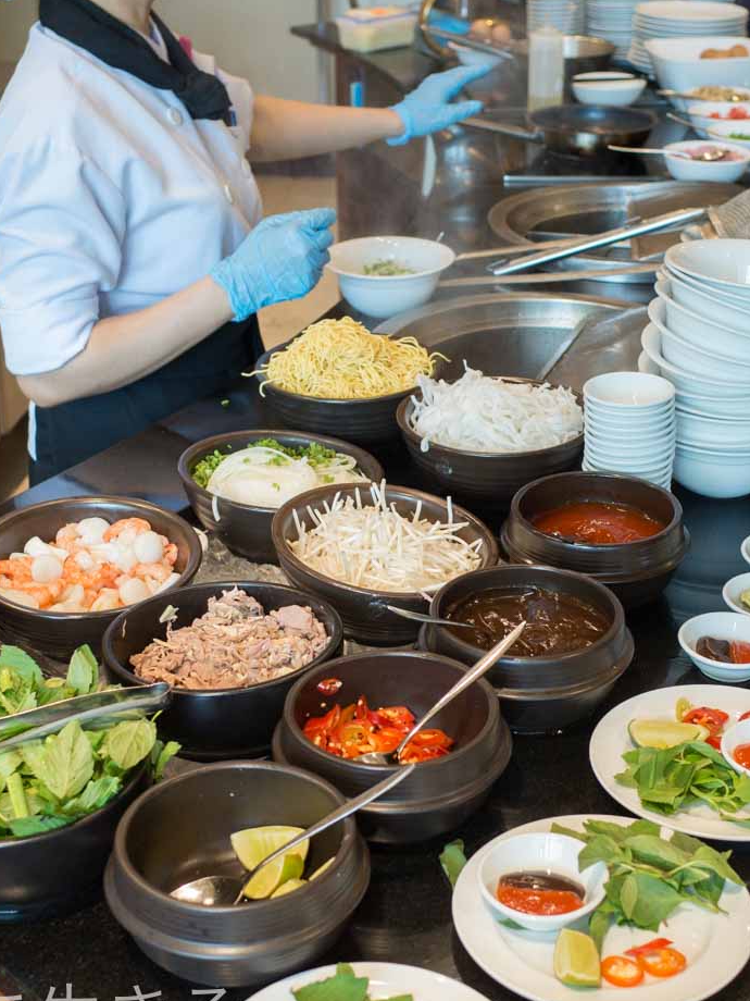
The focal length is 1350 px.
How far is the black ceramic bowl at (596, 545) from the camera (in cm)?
162.9
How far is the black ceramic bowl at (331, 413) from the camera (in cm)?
200.0
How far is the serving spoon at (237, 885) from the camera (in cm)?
118.9
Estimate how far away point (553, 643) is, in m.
1.392
